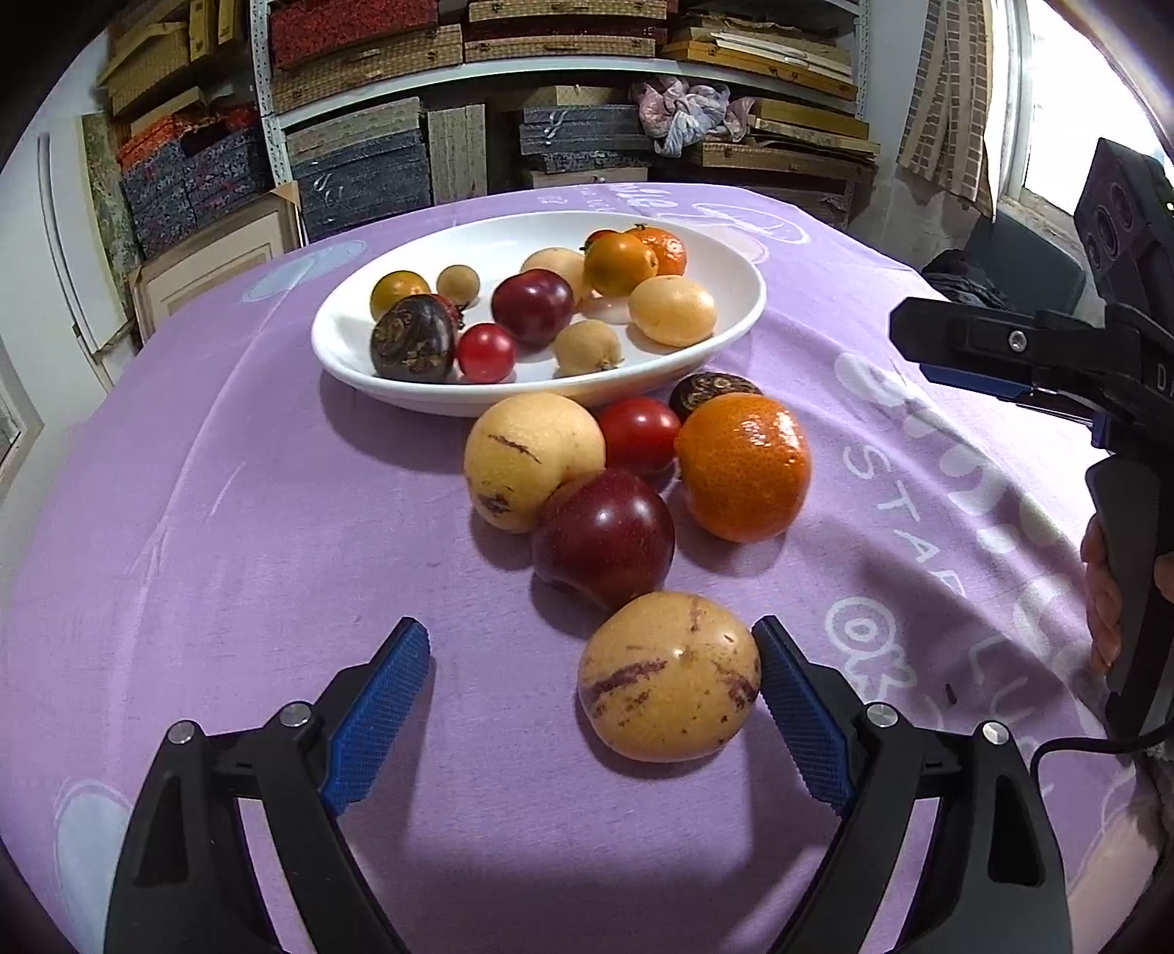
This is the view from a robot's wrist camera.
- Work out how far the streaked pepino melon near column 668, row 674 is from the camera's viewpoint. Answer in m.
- 0.091 metres
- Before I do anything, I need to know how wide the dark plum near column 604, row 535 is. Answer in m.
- 0.039 metres
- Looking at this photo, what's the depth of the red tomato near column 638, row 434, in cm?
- 15.5 centimetres
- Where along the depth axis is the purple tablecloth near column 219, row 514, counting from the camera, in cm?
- 16.7 centimetres
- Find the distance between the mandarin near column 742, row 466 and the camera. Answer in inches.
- 4.8 inches
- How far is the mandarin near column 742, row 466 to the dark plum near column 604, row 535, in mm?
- 44 millimetres
